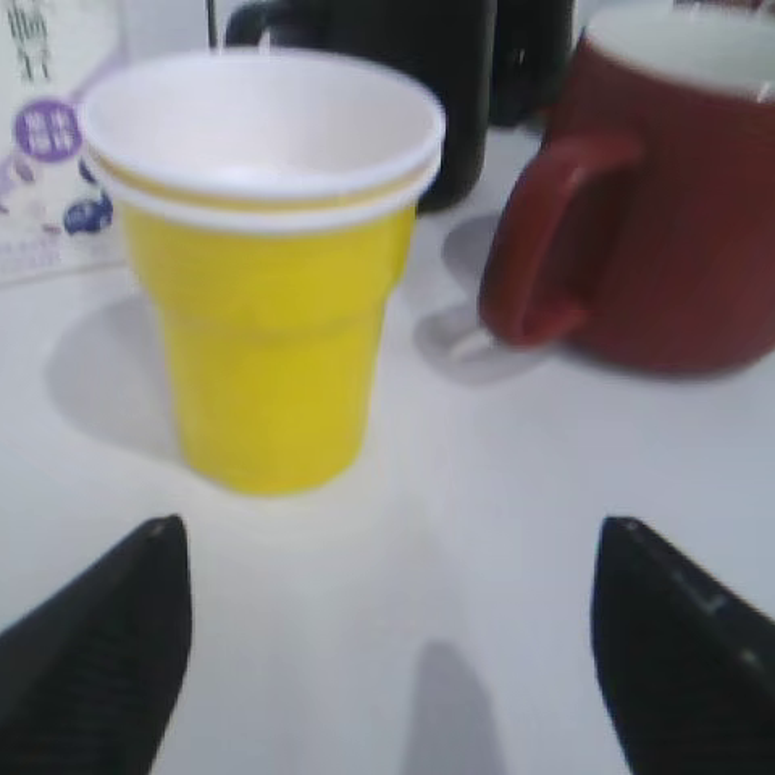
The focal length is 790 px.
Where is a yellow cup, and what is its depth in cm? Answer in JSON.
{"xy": [268, 257], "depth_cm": 13.9}
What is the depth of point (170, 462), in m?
0.20
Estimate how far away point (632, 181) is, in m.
0.20
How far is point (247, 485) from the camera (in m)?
0.19
